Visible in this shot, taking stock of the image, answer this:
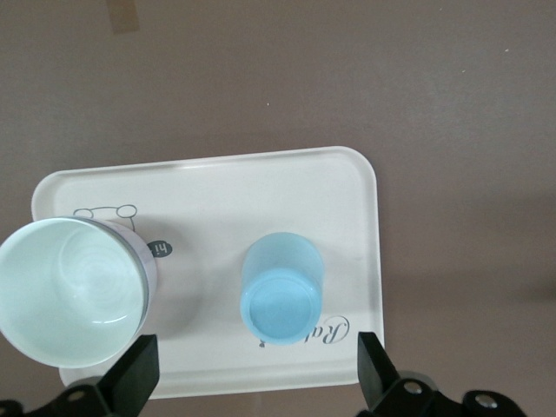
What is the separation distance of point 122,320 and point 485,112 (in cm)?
36.3

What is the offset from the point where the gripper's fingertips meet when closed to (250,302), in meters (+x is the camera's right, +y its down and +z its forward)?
(-0.010, -0.002, 0.061)

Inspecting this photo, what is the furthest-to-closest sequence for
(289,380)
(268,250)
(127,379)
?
1. (289,380)
2. (268,250)
3. (127,379)

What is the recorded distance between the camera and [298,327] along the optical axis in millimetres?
227

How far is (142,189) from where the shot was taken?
30.0cm

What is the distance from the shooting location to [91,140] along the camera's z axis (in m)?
0.296

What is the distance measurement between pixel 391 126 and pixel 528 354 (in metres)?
0.254

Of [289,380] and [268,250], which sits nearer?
[268,250]

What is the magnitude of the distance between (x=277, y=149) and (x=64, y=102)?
19.1cm

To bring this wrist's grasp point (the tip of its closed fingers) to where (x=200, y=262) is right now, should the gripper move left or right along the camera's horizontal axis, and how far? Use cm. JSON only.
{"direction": "left", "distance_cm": 6.3}

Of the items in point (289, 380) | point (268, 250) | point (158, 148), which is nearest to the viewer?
point (268, 250)

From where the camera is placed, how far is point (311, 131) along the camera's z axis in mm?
294

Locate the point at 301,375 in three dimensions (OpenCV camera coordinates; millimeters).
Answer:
(19, 155, 318)

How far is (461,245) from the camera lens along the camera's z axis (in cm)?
30.7

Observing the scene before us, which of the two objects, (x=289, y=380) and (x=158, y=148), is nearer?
(x=158, y=148)

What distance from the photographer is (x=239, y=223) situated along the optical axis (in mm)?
302

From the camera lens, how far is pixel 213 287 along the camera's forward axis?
310mm

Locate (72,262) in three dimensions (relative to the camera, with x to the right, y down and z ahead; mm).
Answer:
(-183, 44, 294)

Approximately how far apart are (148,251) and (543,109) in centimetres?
36.6

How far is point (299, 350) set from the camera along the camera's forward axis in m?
0.315

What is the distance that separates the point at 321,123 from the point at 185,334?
0.230m

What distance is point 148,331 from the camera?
315 millimetres

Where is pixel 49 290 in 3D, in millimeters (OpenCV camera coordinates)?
(-200, 68, 288)

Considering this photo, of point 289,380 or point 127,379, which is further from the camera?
point 289,380

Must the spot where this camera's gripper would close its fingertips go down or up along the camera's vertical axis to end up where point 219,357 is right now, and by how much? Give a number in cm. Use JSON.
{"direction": "down", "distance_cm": 7.5}

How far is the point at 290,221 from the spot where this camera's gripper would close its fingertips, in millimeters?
149

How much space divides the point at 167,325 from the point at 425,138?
29.0 cm
